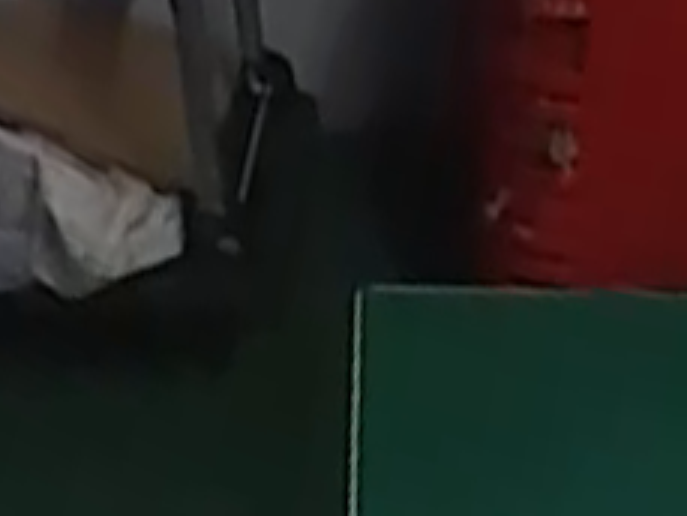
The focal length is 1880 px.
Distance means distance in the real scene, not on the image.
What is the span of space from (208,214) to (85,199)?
0.12m

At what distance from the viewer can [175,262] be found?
168.4cm

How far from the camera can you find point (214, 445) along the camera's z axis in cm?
162.8

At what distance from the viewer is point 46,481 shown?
1.65 metres

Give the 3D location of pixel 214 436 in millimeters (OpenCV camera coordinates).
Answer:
(-111, 154, 1633)

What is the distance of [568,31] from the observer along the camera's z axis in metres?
1.66

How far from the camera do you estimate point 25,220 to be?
1704 millimetres

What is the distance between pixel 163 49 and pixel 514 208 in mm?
388

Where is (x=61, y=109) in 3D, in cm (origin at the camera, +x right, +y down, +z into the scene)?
(-31.0, -16.4, 208.3)

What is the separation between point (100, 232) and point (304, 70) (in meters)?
0.38

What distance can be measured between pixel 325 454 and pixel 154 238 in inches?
10.58

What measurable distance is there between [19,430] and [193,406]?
0.523 ft

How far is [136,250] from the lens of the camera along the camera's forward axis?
1.69 meters

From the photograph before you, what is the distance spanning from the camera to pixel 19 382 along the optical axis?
5.616ft

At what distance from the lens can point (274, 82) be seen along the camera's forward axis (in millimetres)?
1995

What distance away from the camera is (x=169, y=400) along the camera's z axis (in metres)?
1.67

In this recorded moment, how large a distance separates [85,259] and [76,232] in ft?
0.09

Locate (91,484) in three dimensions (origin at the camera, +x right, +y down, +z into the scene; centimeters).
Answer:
(-21.9, 19.7, 164.1)
